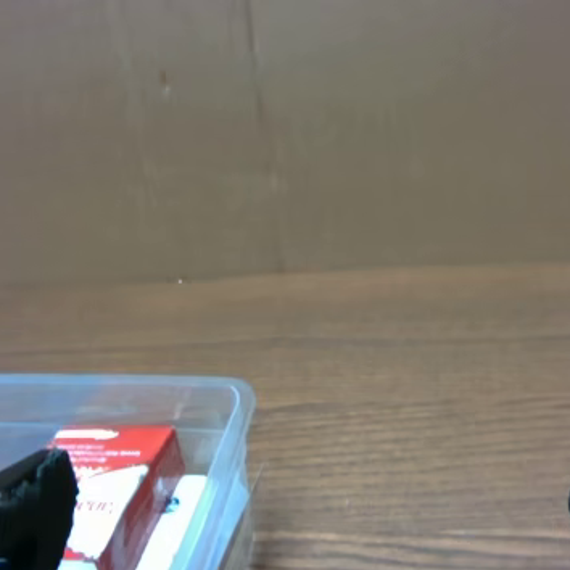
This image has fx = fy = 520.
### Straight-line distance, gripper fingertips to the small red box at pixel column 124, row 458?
205 mm.

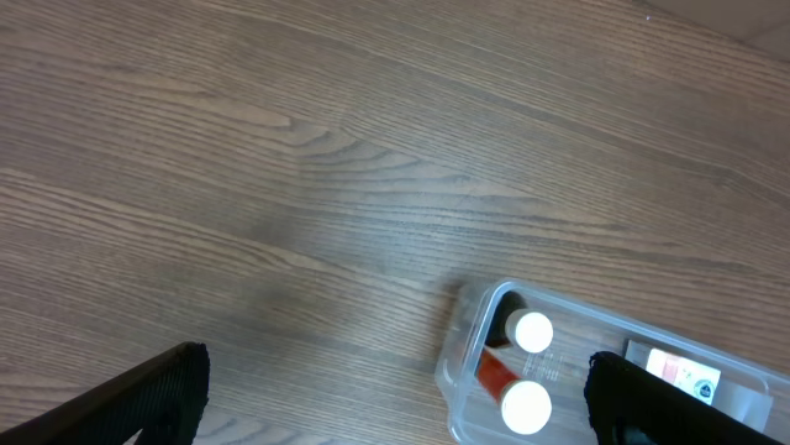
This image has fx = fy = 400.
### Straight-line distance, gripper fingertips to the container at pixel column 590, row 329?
401 mm.

